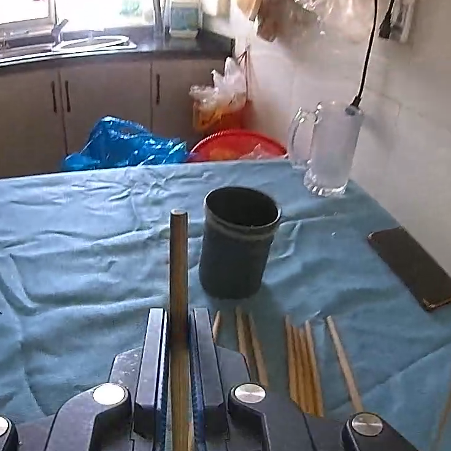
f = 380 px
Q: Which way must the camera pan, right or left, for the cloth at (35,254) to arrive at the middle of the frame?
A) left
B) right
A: A) left
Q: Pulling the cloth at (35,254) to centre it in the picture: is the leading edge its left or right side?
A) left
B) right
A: B) right
